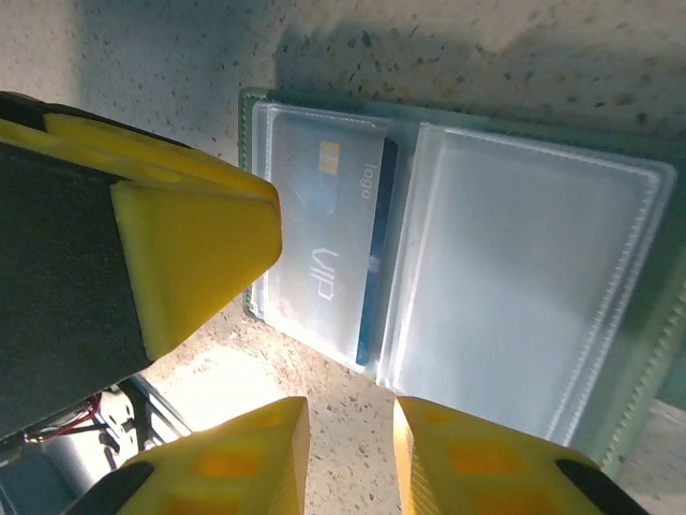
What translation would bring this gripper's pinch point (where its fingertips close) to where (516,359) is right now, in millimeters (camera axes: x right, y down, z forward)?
(49, -6, 29)

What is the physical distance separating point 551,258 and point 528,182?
0.067 feet

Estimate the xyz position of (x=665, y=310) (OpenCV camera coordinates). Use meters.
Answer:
(0.076, 0.012, 0.098)

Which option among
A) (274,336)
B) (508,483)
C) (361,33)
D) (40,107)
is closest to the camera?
(508,483)

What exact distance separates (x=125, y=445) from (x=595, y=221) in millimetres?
419

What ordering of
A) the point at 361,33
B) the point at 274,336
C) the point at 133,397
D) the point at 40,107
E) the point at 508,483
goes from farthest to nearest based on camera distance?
the point at 133,397
the point at 274,336
the point at 361,33
the point at 40,107
the point at 508,483

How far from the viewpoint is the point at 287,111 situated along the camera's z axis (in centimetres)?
15.2

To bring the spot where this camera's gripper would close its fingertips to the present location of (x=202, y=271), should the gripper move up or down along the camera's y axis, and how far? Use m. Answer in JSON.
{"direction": "up", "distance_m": 0.033}

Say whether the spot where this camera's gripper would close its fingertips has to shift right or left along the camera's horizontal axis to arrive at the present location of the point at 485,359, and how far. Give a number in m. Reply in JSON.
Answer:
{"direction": "right", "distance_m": 0.042}

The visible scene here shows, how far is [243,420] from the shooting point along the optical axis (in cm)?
7.8

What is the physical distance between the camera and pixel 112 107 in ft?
0.822

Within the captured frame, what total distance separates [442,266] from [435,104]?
0.161ft

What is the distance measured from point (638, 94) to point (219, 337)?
0.219 meters

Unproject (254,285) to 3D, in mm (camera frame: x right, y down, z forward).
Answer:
(-42, 11, 196)

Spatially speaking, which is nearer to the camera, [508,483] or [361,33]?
[508,483]

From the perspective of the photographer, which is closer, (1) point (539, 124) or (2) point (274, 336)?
(1) point (539, 124)

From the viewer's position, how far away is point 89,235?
69mm

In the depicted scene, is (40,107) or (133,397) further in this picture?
(133,397)

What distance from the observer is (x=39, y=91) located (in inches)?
12.40

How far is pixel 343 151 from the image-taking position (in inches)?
5.57

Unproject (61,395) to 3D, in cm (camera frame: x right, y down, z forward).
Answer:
(-5.3, 2.5, 7.8)

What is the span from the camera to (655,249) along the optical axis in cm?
9.7

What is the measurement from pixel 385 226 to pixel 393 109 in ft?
0.123

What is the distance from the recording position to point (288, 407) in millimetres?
83

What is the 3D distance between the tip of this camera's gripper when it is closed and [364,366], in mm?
69

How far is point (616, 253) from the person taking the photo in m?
0.099

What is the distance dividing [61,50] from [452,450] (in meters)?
0.336
